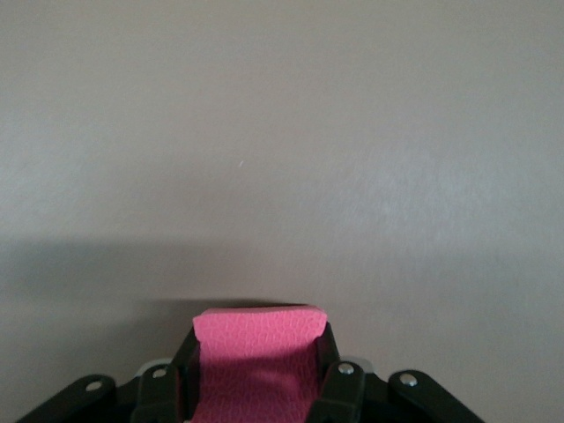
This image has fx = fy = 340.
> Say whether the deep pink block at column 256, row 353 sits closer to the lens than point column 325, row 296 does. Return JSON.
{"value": true}
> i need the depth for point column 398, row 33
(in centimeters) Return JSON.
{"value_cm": 21.7}
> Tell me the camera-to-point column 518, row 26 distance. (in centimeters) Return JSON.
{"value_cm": 22.2}
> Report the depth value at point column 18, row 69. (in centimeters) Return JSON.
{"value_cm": 20.2}
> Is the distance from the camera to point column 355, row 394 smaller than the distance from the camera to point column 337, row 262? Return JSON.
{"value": true}
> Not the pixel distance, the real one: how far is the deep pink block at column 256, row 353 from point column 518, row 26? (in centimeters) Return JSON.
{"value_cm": 25.8}
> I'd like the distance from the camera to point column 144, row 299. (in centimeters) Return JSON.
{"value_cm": 19.8}
